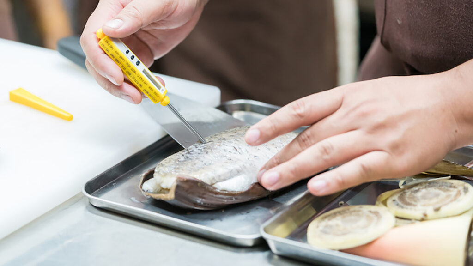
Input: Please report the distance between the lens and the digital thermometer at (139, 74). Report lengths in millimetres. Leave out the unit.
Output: 625
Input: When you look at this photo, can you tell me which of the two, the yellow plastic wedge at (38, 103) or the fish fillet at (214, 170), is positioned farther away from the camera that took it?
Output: yellow plastic wedge
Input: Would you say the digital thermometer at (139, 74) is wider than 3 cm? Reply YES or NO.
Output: NO
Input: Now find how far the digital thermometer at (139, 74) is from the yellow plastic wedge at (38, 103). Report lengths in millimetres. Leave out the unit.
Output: 147
